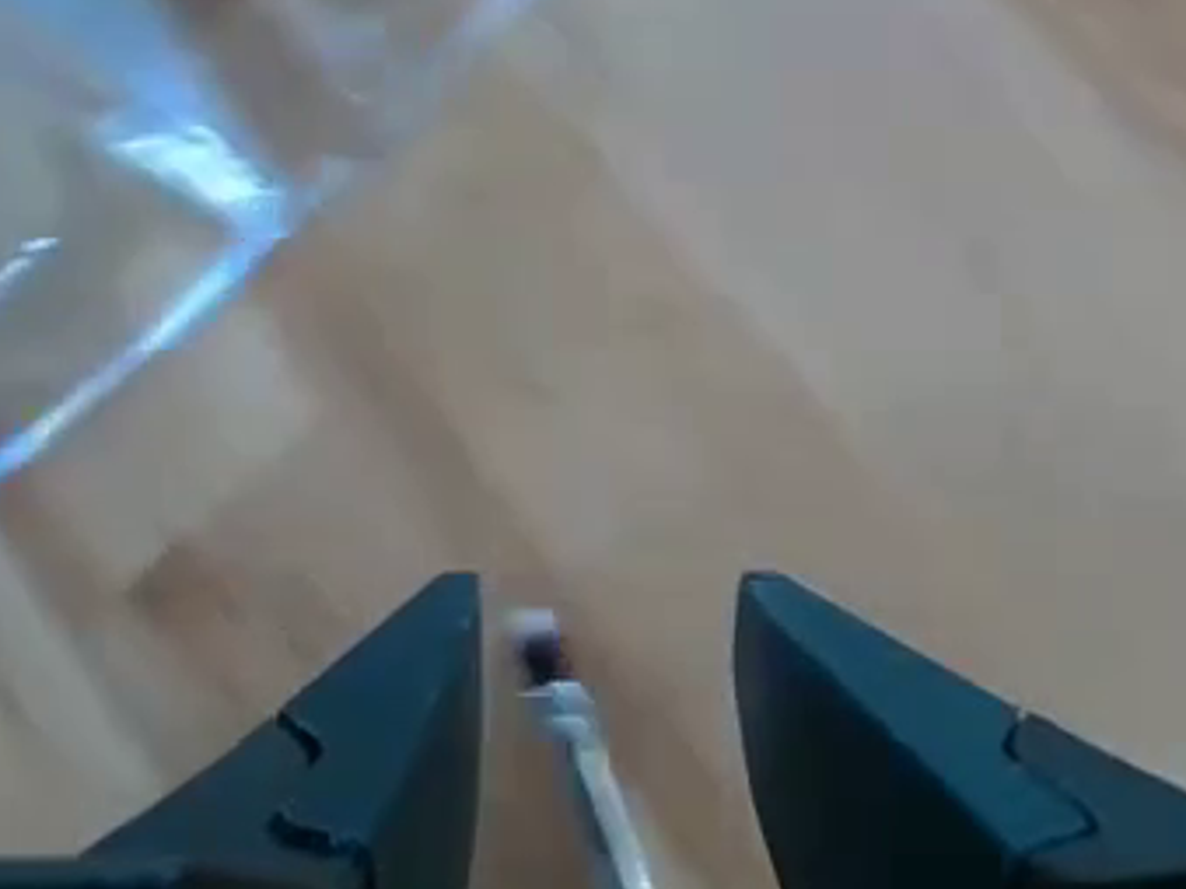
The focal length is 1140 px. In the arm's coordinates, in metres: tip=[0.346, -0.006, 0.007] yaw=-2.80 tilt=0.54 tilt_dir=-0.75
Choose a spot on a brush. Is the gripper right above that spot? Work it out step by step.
Brush: at (561, 701)
Where the gripper would land: (655, 607)
Error right in the picture ~ -0.011 m
Error up in the picture ~ -0.010 m
Picture right, in the arm's axes = (cos(yaw), sin(yaw)) = (cos(-2.80), sin(-2.80)) = (-0.942, -0.335)
Picture up, in the arm's axes = (-sin(yaw), cos(yaw)) = (0.335, -0.942)
Move = error right * picture right + error up * picture up = -0.011 * (-0.942, -0.335) + (-0.010) * (0.335, -0.942) = (0.007, 0.013) m
Goal = tip + move = (0.346, -0.006) + (0.007, 0.013) = (0.353, 0.007) m
Distance to move = sqrt(0.007**2 + 0.013**2) = 0.015 m
Lined up (within 0.02 m)? 0.015 < 0.02, so yes
